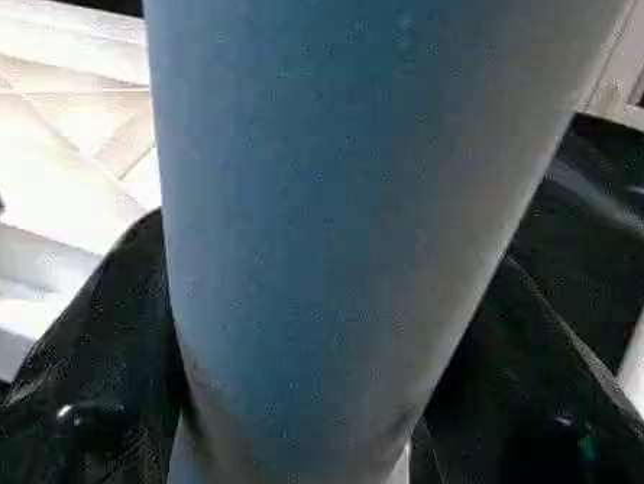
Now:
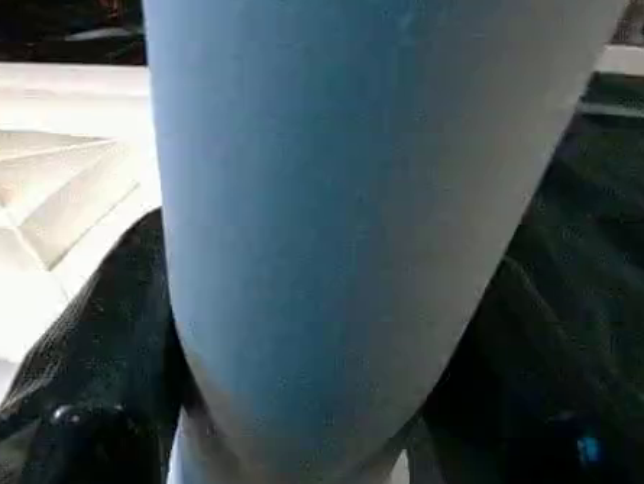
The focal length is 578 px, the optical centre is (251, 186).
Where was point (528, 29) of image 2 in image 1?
on the gripper
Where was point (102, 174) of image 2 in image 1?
[22, 118]
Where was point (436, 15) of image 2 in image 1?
on the gripper
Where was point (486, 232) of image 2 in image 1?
on the gripper
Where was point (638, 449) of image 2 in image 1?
on the gripper
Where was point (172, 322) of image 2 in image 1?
on the gripper
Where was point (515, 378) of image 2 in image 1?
on the gripper
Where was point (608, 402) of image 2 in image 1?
on the gripper
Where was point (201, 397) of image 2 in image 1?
on the gripper
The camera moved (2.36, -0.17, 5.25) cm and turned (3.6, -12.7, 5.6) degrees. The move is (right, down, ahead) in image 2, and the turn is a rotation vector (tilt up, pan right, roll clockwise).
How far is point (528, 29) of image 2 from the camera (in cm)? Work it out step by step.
Match in image 1: it moves with the camera, so can't triangulate
Depth by eye ≈ 4.2 cm
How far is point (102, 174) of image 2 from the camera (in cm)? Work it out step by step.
Match in image 1: (22, 118)
Lens distortion: small
Corrected for the turn = (22, 118) rotated by (-3.6, 12.7, -5.6) degrees = (157, 173)
Disparity in x = 157 − 102 = 55 px
Pixels from centre = 157 − 251 = -94 px
Depth = (focal length × move right − pixels from centre × move ahead) ÷ disparity = (578 × 2.36 − (-94) × 5.25) ÷ 55 = (1364.08 − (-493.5)) ÷ 55 = 1857.58 ÷ 55 = 33.8 cm
